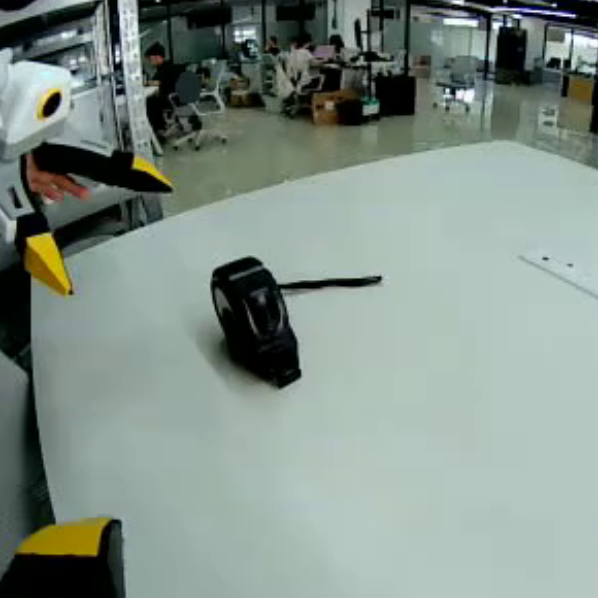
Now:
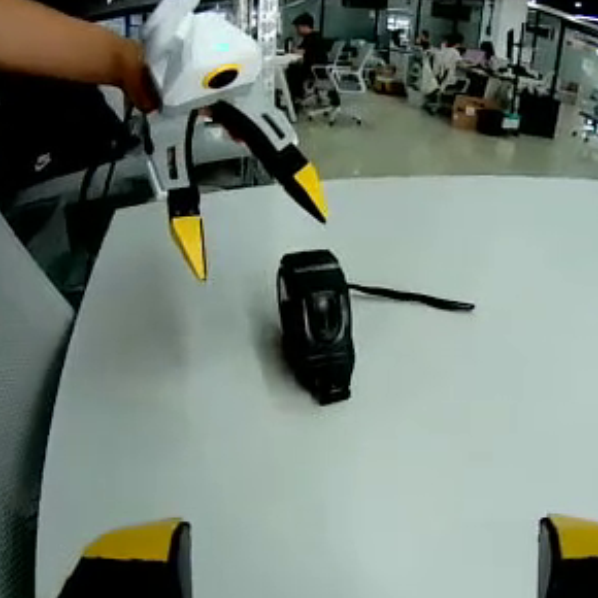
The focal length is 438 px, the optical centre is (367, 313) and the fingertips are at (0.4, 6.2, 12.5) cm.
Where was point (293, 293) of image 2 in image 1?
[233, 298]
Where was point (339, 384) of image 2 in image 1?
[290, 366]
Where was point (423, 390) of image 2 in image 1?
[361, 356]
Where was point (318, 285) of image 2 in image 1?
[253, 286]
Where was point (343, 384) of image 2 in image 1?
[294, 365]
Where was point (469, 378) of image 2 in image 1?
[397, 337]
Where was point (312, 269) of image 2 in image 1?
[243, 274]
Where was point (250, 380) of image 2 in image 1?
[208, 382]
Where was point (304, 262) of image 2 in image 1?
[234, 271]
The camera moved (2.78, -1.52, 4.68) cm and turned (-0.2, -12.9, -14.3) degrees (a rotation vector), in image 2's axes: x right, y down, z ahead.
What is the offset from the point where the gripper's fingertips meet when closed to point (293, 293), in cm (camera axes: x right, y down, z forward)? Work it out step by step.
Match in image 1: (233, 298)
Lens distortion: too large to triangulate
Depth by eye ≈ 30.2 cm
Right of the camera = (x - centre x) × depth / focal length = (293 - 367) × 30.2 / 438 = -5.1 cm
Down from the camera = (y - centre y) × depth / focal length = (293 - 313) × 30.2 / 438 = -1.4 cm
From the fingertips = (right, down, depth) - fingertips = (-5.1, -1.4, 30.2) - (0.4, 6.2, 12.5) = (-5.5, -7.6, 17.7) cm
Between the fingers? no
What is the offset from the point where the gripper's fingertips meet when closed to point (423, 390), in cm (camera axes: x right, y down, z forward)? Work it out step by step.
Match in image 1: (361, 356)
Lens distortion: small
With the camera's turn undone = (361, 356) rotated by (0.2, 12.9, 14.3) degrees = (449, 365)
Shift in x = 449 - 423 = 26 px
Pixels from centre = 449 - 367 = 82 px
Depth = (focal length × move right - pixels from centre × move ahead) / shift = (438 × 2.78 - 82 × 4.68) / 26 = (1217.64 - 383.76) / 26 = 833.88 / 26 = 32.1 cm
Right of the camera ≈ 4.2 cm
Down from the camera ≈ 5.8 cm
From the fingertips = (right, down, depth) - fingertips = (4.2, 5.8, 32.1) - (0.4, 6.2, 12.5) = (3.8, -0.4, 19.6) cm
Between the fingers? no
